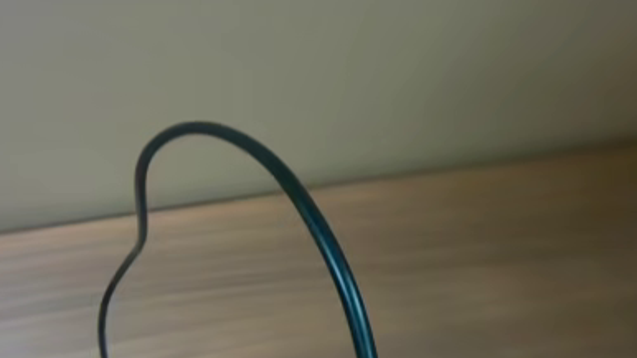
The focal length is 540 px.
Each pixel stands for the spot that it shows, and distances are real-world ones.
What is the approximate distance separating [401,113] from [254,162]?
0.162 metres

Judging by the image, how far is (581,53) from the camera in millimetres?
540

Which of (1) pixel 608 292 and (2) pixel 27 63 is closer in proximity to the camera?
(2) pixel 27 63

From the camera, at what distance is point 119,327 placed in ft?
1.666

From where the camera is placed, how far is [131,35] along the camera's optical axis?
434 millimetres

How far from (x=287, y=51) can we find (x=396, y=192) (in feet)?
0.718

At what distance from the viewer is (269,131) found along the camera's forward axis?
54.4cm

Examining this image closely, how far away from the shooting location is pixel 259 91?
0.502 meters

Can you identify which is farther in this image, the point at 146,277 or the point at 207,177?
the point at 207,177

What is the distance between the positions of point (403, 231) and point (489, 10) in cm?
24.2

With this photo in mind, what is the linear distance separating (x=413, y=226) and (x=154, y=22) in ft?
1.068

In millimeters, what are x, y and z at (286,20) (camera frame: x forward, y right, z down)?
(449, -25, -129)

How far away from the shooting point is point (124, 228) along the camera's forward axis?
574 millimetres

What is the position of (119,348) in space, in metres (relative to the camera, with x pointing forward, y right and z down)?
(0.495, -0.178, 0.154)

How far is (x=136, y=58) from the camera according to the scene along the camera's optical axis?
0.452 metres

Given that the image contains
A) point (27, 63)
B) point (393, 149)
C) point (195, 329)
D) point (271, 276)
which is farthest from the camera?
point (393, 149)

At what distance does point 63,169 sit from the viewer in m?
0.531

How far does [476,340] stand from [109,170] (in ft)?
1.293

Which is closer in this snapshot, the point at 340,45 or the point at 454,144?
the point at 340,45

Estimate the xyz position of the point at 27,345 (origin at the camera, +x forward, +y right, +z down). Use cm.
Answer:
(49.6, -25.8, 14.9)

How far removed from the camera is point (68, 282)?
53.5 centimetres

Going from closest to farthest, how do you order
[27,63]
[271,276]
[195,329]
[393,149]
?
1. [27,63]
2. [195,329]
3. [271,276]
4. [393,149]

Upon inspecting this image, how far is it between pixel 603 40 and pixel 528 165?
17.2 centimetres
